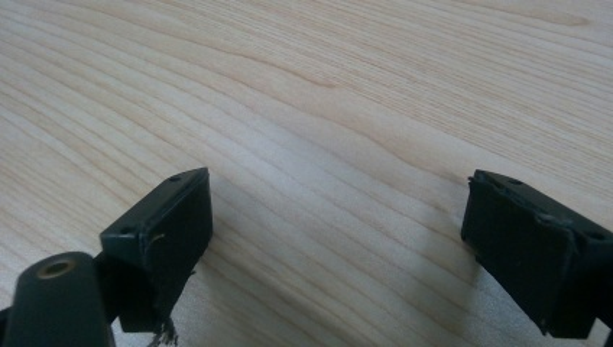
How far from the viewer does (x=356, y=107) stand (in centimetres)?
12.7

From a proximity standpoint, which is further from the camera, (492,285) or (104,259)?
(492,285)

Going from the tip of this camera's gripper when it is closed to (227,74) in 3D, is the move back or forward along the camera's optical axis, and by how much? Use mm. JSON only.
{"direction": "forward", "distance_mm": 22}

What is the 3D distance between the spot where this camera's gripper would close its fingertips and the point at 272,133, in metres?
0.032

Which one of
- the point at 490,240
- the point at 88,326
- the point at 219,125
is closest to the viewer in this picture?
the point at 88,326

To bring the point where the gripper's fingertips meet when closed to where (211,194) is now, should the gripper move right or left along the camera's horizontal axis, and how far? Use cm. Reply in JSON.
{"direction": "left", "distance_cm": 4.2}

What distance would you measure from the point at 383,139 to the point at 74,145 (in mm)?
118

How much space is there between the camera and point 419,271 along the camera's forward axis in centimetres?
9.9

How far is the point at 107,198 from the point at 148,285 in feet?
0.201

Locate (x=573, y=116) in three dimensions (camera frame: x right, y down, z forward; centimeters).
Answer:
(10.8, -2.3, 12.5)

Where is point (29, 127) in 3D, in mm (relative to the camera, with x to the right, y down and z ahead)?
(-108, -18, 122)

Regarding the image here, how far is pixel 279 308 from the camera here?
3.69 inches

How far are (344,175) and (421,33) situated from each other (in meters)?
0.084

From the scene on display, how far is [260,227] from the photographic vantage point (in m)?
0.105

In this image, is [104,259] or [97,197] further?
[97,197]

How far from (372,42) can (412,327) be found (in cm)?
11.7

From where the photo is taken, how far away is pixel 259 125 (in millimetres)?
123

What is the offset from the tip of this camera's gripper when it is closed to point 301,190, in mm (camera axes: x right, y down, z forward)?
(-10, -1, -2)

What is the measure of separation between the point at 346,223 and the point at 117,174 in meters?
0.084

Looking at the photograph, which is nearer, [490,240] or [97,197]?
[490,240]

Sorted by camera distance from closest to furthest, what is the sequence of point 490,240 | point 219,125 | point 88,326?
point 88,326
point 490,240
point 219,125

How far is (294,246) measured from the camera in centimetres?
10.2

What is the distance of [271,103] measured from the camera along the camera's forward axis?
128 millimetres

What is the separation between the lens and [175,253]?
7.1 cm

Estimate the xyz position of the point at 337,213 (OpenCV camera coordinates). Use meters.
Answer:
(0.011, 0.014, 0.107)

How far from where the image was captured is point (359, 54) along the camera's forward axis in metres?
0.140

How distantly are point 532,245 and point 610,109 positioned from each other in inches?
4.14
